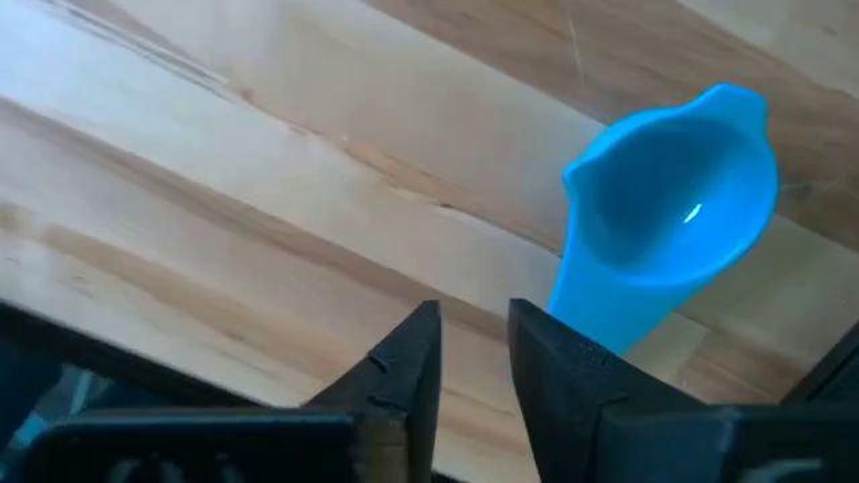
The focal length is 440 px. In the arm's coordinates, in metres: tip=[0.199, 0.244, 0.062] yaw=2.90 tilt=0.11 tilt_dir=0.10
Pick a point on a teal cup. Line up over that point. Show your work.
Teal cup: at (671, 215)
Going straight down, the gripper lands at: (482, 218)
Gap right in the image ≈ 0.068 m
Gap up in the image ≈ 0.009 m
Image right, in the arm's axes = (cos(yaw), sin(yaw)) = (cos(2.90), sin(2.90)) = (-0.971, 0.239)
Image up, in the arm's axes = (-sin(yaw), cos(yaw)) = (-0.239, -0.971)
Move = gap right × image right + gap up × image up = 0.068 × (-0.971, 0.239) + 0.009 × (-0.239, -0.971) = (-0.068, 0.008) m
Target = tip + move = (0.199, 0.244) + (-0.068, 0.008) = (0.131, 0.252) m
Length of the move = √((-0.068)² + 0.008²) = 0.068 m
Lined up before the move (within 0.02 m)? 0.068 ≥ 0.02, so no
